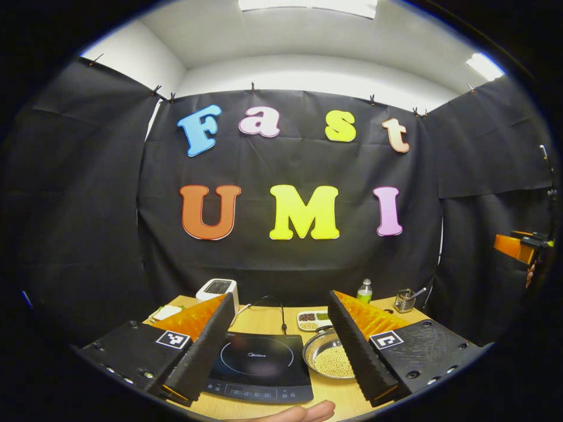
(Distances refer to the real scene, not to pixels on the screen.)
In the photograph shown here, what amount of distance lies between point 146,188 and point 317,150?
0.95m

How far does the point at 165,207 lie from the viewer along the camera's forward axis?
0.83 metres

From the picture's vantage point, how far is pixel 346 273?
863 millimetres

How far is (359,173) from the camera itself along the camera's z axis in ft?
3.06

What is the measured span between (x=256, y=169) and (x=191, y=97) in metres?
0.77

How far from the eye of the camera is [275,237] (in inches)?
34.99

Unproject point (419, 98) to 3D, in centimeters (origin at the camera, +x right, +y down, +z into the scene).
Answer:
(132.6, -125.6, 111.1)

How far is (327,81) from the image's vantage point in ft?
3.46

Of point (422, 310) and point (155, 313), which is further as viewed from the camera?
point (422, 310)

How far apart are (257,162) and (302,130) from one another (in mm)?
334

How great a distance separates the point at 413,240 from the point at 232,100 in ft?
4.71

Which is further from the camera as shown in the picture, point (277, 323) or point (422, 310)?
point (422, 310)

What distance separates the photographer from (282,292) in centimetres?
84.8

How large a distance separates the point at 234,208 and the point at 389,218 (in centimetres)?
81.1

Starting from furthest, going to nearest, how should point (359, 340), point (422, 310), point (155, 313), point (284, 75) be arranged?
point (284, 75) > point (422, 310) > point (155, 313) > point (359, 340)

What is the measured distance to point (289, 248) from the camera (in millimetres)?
889

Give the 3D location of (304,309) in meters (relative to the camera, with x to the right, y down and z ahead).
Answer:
(0.097, 0.496, 0.720)

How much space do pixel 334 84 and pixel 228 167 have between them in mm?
1060

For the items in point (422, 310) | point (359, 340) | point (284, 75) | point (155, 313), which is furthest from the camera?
point (284, 75)

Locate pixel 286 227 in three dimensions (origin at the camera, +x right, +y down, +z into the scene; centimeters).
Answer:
(2.4, 9.2, 90.1)

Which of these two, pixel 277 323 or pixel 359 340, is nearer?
pixel 359 340

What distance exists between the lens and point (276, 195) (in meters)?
0.92

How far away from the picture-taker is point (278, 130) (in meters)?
0.95
